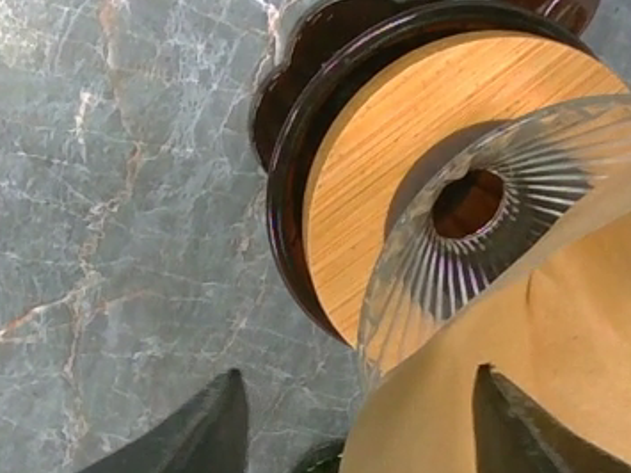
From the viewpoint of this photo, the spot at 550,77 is 7.6 inches away.
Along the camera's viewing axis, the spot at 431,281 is 8.3 inches out.
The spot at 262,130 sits 10.7 inches from the camera.
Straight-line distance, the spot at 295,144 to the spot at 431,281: 2.1 inches.
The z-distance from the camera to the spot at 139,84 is 10.6 inches.
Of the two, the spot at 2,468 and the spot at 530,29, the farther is the spot at 2,468.
